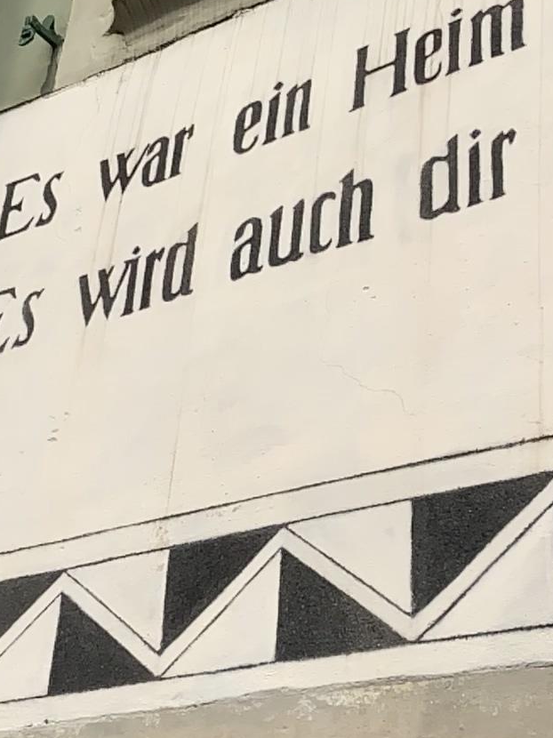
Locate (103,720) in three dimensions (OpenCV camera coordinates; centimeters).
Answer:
(-24, 49, 200)

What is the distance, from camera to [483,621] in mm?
1734

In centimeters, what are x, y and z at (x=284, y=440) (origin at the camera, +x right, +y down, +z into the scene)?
(1, 10, 205)

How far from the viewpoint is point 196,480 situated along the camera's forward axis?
2110 millimetres

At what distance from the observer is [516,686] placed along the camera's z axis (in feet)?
5.49

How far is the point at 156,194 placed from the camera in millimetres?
2489

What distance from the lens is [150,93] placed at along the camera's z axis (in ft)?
8.69

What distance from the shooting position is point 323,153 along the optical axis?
7.51ft

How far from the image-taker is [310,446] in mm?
2018

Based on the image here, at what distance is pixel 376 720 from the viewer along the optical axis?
1.76 metres

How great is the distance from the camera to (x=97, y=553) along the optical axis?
2154mm
